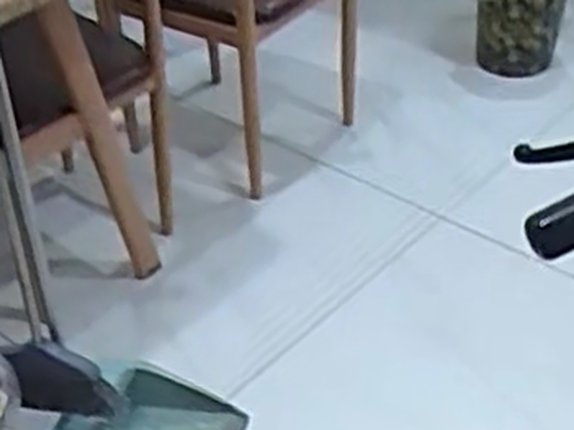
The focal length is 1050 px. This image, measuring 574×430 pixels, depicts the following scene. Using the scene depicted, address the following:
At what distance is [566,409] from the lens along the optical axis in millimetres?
1850

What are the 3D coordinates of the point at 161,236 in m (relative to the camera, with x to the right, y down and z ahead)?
(-0.242, 0.041, 1.992)

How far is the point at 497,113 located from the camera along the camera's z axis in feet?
7.61

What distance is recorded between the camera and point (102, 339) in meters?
1.92

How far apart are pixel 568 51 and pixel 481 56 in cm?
25.7

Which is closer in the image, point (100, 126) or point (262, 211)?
point (100, 126)

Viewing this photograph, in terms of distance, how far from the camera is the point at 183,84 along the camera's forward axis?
234.3 cm

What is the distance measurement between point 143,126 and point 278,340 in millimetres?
551

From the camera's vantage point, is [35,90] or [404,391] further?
[404,391]

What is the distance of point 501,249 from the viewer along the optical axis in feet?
6.71

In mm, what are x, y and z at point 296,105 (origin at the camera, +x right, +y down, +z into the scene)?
(20, -245, 2382)

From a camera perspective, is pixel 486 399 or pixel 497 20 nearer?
pixel 486 399

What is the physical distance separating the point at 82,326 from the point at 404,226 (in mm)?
670

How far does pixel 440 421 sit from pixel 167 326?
532 mm

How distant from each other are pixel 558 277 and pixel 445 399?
32.8 centimetres

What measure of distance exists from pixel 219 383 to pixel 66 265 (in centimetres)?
36.3

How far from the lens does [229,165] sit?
2.18 metres

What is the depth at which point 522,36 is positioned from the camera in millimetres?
2267

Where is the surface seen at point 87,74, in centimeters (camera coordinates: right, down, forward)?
(-29.8, -20.9, 156.3)

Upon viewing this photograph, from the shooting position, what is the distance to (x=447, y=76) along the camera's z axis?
2400mm

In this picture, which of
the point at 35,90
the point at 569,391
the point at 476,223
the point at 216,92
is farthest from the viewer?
the point at 216,92

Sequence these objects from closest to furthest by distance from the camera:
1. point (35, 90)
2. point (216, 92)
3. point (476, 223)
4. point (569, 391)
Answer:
1. point (35, 90)
2. point (569, 391)
3. point (476, 223)
4. point (216, 92)

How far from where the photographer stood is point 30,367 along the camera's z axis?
148.5cm
